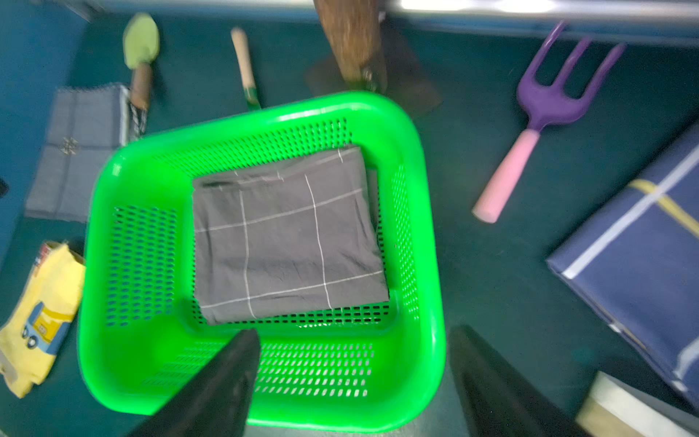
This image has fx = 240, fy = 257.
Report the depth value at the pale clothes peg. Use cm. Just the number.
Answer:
not in frame
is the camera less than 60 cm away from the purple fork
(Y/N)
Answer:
Y
